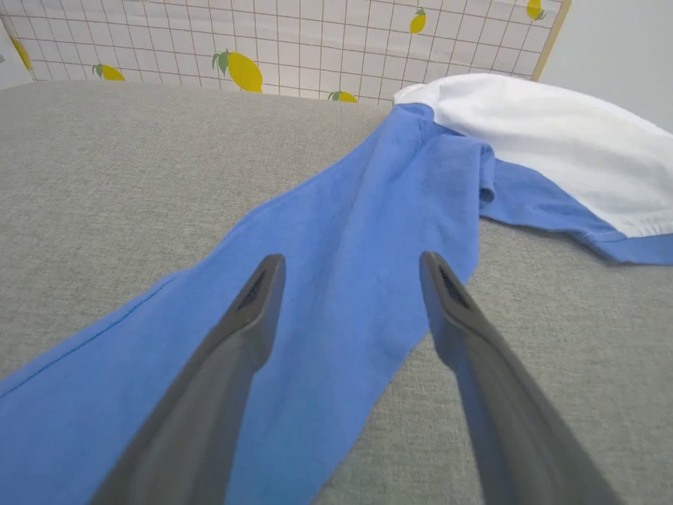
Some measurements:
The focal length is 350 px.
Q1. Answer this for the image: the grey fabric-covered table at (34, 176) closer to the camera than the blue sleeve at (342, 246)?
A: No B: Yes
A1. A

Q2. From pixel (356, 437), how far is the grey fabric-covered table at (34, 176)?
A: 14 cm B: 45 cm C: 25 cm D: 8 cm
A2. C

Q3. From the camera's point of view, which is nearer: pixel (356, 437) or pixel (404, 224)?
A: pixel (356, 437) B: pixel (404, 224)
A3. A

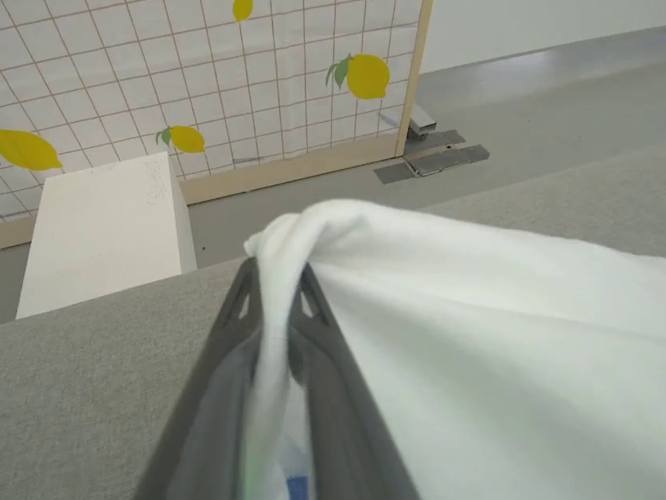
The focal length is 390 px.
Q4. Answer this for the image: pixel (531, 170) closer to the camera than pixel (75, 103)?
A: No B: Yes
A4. A

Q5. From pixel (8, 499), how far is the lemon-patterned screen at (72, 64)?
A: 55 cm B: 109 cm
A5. A

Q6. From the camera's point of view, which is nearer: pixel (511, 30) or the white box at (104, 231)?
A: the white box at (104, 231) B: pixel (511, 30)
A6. A

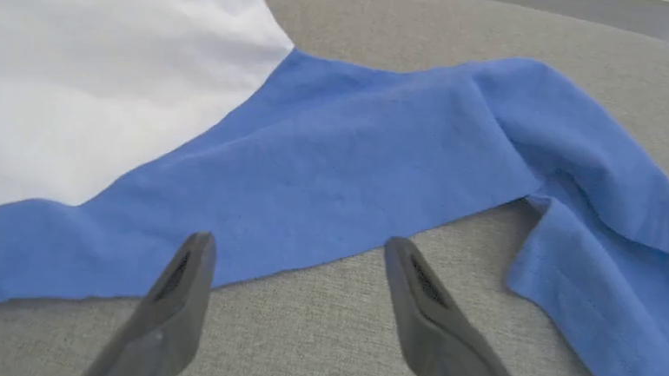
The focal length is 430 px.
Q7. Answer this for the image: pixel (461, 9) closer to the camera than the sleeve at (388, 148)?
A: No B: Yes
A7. A

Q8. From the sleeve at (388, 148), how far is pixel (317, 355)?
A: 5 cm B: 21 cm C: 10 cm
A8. C

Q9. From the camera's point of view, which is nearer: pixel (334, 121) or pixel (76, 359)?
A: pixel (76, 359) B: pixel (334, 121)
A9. A

